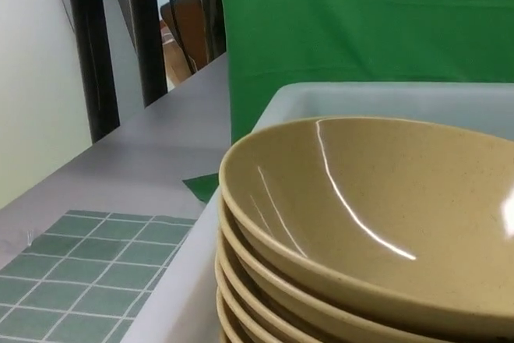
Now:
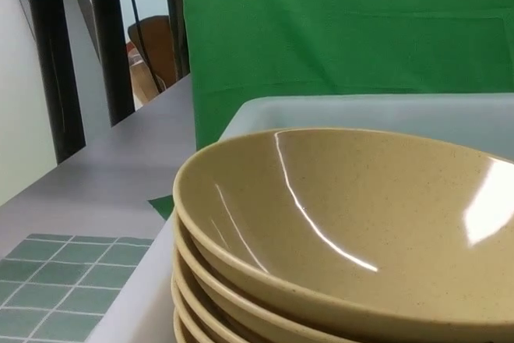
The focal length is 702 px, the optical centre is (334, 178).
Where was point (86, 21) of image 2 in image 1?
[121, 2]
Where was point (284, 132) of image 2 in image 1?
[324, 121]
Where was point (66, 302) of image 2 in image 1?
[105, 277]
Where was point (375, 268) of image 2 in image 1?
[413, 256]
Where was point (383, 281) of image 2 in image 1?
[421, 269]
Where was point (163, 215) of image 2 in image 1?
[200, 196]
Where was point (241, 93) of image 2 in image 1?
[277, 78]
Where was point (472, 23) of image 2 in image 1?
[510, 13]
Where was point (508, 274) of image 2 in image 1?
out of view
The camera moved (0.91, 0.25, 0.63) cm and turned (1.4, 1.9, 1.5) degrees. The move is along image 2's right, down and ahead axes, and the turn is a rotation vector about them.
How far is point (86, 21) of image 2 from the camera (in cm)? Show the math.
Match in image 1: (121, 2)
Lens distortion: small
Without the rotation = (121, 2) rotated by (-1.4, -1.9, -1.5) degrees = (92, 24)
Parallax in x = 92 - 86 = 6 px, too small to triangulate
Estimated depth ≈ 115.6 cm
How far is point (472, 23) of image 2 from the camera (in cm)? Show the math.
Match in image 1: (510, 13)
Lens distortion: small
Without the rotation = (510, 13) rotated by (-1.4, -1.9, -1.5) degrees = (480, 28)
Parallax in x = 480 - 472 = 8 px, too small to triangulate
Estimated depth ≈ 60.7 cm
